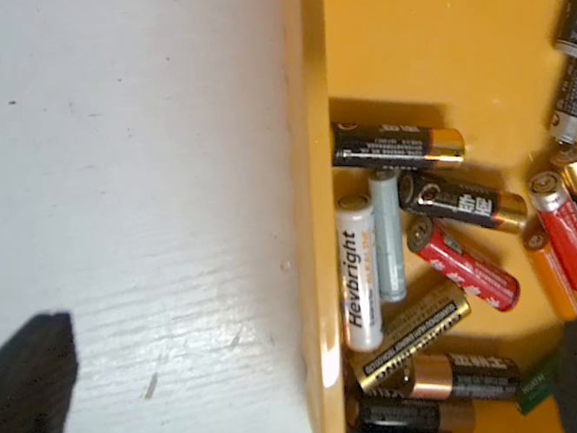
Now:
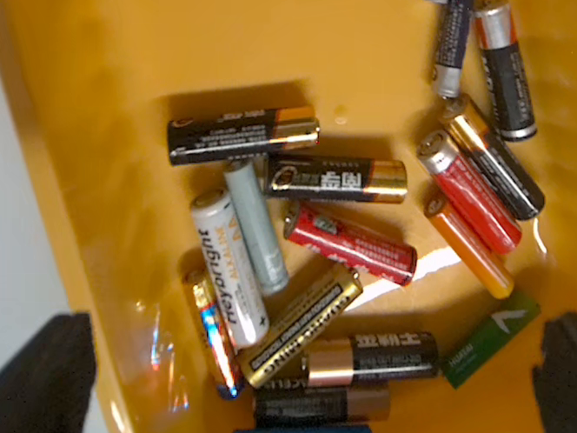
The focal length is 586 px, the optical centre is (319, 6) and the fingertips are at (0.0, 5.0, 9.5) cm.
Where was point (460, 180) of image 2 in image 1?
[567, 221]
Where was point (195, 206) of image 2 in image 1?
[340, 208]
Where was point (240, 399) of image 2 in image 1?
[351, 401]
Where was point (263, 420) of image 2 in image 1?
[366, 425]
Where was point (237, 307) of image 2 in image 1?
[365, 311]
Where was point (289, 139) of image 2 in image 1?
[441, 158]
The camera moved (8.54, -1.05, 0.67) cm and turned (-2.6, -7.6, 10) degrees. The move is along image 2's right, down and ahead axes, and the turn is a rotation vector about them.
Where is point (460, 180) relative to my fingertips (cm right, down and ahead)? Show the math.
Match in image 1: (567, 221)
Lens distortion: small
Without the rotation = (567, 221) rotated by (2.6, 7.6, -10) degrees = (694, 150)
Disparity in x = 694 - 460 = 234 px
Pixels from centre = 694 - 319 = 375 px
Depth = (focal length · move right - pixels from centre · move ahead) / disparity = (586 · 8.54 - 375 · 0.67) / 234 = (5004.44 - 251.25) / 234 = 4753.19 / 234 = 20.3 cm
Right of the camera ≈ 4.9 cm
Down from the camera ≈ 5.7 cm
Offset = (right, down, depth) - fingertips = (4.9, 5.7, 20.3) - (0.0, 5.0, 9.5) = (4.9, 0.7, 10.8) cm
If I closed now, would that point be between the fingertips? no
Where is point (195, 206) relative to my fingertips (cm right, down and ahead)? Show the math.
Match in image 1: (340, 208)
Lens distortion: small
Without the rotation = (340, 208) rotated by (2.6, 7.6, -10) degrees = (450, 169)
Disparity in x = 450 - 195 = 255 px
Pixels from centre = 450 - 319 = 131 px
Depth = (focal length · move right - pixels from centre · move ahead) / disparity = (586 · 8.54 - 131 · 0.67) / 255 = (5004.44 - 87.77) / 255 = 4916.67 / 255 = 19.3 cm
Right of the camera ≈ -4.1 cm
Down from the camera ≈ 6.2 cm
Offset = (right, down, depth) - fingertips = (-4.1, 6.2, 19.3) - (0.0, 5.0, 9.5) = (-4.1, 1.2, 9.8) cm
If I closed now, would that point be between the fingertips? no
